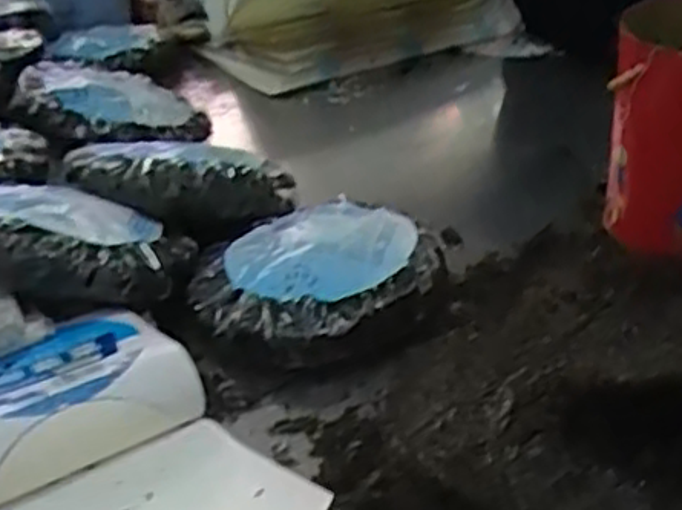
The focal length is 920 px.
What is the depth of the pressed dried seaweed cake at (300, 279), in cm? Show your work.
Endpoints: (196, 318), (436, 233)
Real span: about 20.4 cm
Span in the image = sqrt((436 - 196)^2 + (318 - 233)^2) = 255 px
Distance from the camera = focal length * real span / span in the image = 920 * 20.4 / 255 = 73.6 cm
